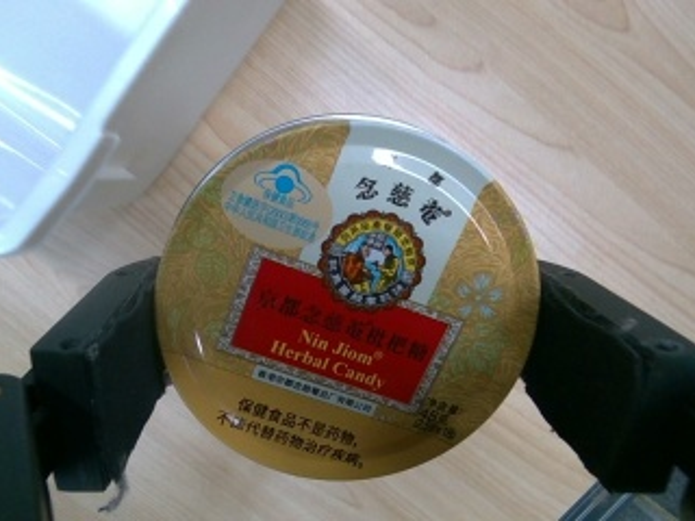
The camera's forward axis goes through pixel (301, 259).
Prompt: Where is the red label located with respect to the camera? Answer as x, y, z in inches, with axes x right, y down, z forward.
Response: (0.4, 0.6, 2.9)

